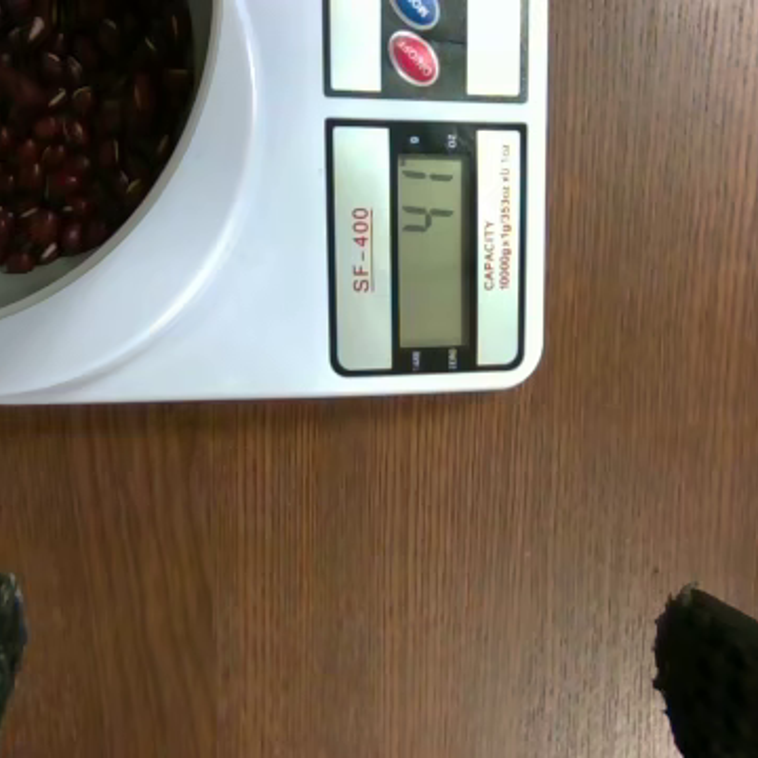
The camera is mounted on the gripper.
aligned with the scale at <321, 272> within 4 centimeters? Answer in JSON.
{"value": true}
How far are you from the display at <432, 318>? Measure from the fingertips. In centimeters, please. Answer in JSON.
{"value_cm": 11.2}
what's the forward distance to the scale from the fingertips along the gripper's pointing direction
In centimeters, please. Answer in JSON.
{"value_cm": 10.8}
